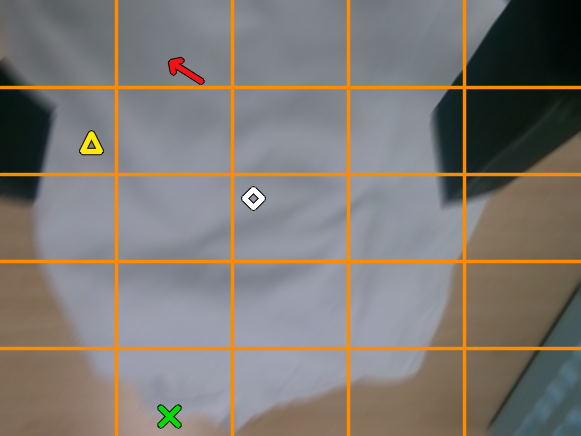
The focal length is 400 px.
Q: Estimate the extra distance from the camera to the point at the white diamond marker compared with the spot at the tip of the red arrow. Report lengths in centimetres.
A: Around 2.0 centimeters.
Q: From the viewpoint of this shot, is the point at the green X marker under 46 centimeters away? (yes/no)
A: Yes.
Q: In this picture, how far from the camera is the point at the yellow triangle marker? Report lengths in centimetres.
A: Around 13.2 centimeters.
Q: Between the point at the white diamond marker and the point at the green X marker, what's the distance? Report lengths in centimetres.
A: Around 12.7 centimeters.
